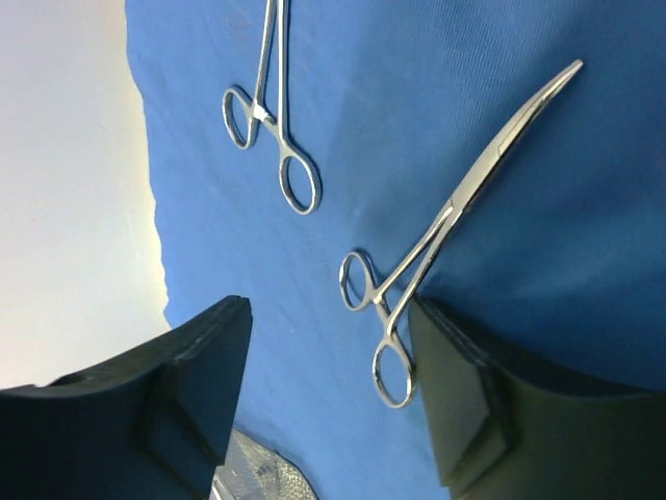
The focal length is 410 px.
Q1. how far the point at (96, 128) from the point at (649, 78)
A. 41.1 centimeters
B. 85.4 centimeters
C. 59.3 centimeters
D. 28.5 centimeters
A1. A

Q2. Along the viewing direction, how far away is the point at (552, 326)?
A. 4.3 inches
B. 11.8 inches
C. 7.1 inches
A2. A

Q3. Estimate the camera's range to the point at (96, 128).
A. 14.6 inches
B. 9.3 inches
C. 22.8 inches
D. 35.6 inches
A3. A

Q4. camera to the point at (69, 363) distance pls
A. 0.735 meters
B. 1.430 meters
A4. A

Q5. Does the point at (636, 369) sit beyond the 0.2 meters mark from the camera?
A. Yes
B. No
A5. B

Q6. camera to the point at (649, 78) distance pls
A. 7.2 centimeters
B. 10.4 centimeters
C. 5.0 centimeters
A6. A

